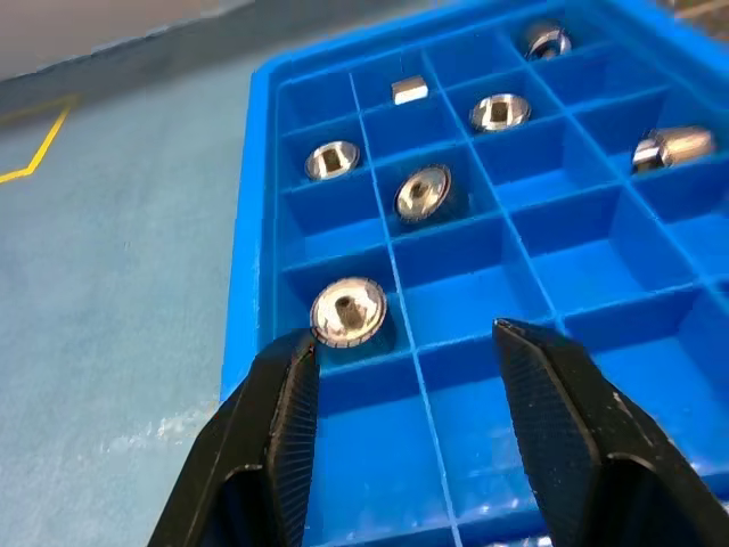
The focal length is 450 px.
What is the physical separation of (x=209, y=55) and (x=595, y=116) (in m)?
0.411

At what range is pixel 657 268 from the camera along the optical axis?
0.577 ft

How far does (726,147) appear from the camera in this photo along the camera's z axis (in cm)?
19.3

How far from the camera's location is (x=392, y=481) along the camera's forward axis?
168 millimetres

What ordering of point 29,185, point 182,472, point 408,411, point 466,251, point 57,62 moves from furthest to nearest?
1. point 57,62
2. point 29,185
3. point 466,251
4. point 408,411
5. point 182,472

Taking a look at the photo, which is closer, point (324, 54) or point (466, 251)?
point (466, 251)

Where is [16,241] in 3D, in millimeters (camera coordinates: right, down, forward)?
(-270, -28, 343)

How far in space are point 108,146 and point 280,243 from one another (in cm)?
29.3

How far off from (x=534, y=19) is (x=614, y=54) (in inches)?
2.39

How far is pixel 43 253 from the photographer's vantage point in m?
0.325

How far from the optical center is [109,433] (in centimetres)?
21.8

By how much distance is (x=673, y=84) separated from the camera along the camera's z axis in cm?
21.6

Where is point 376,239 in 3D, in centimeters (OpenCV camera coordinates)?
(0.7, -2.0, 24.8)

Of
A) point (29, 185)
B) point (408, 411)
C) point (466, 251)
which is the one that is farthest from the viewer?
point (29, 185)

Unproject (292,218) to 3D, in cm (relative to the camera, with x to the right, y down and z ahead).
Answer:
(-3.9, -3.2, 24.5)

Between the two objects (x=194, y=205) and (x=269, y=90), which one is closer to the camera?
(x=269, y=90)

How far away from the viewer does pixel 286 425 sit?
0.071 metres

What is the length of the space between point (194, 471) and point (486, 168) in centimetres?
22.0

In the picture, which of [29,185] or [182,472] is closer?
[182,472]

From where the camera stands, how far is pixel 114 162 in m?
0.385

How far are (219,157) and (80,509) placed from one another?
0.821ft

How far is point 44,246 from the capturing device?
331 mm

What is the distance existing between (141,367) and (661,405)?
0.790 ft
